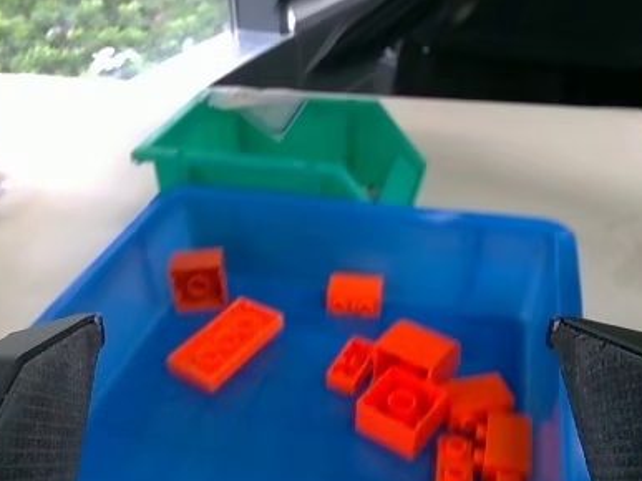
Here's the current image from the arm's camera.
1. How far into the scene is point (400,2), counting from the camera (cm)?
Point (400,2) sits about 33 cm away.
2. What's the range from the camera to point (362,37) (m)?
Looks like 0.35 m.
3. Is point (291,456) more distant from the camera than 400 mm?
no
